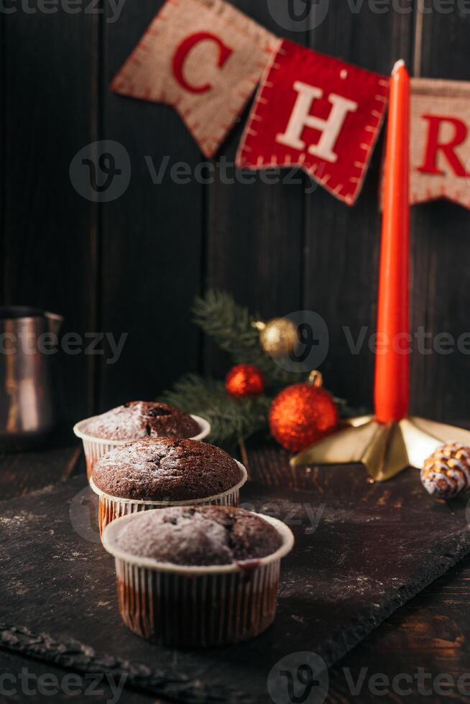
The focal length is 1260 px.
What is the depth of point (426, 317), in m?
0.847
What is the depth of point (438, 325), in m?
0.848
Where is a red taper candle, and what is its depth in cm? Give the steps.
Location: (394, 259)
Endpoints: (391, 420), (399, 61)
Apparent size = √((399 − 391)² + (420 − 61)²) = 359 px
Physical size ≈ 21.3 cm
Distance from the camera = focal length × physical size / apparent size = 1260 × 21.3 / 359 = 74.8 cm
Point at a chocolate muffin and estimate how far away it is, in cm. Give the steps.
Location: (199, 536)
Endpoints: (117, 536), (279, 536)
Apparent size = 279 − 117 = 162 px
Physical size ≈ 6.8 cm
Distance from the camera = focal length × physical size / apparent size = 1260 × 6.8 / 162 = 52.9 cm
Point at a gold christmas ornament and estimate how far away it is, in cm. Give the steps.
Location: (277, 336)
Endpoints: (254, 322), (296, 346)
Apparent size = √((296 − 254)² + (346 − 322)²) = 48 px
Physical size ≈ 3.1 cm
Distance from the camera = focal length × physical size / apparent size = 1260 × 3.1 / 48 = 81.4 cm
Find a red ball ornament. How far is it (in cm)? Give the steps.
Location: (302, 414)
Endpoints: (280, 444), (322, 380)
Apparent size = √((322 − 280)² + (444 − 380)²) = 77 px
Physical size ≈ 4.6 cm
Distance from the camera = focal length × physical size / apparent size = 1260 × 4.6 / 77 = 75.3 cm
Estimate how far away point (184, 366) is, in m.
0.869
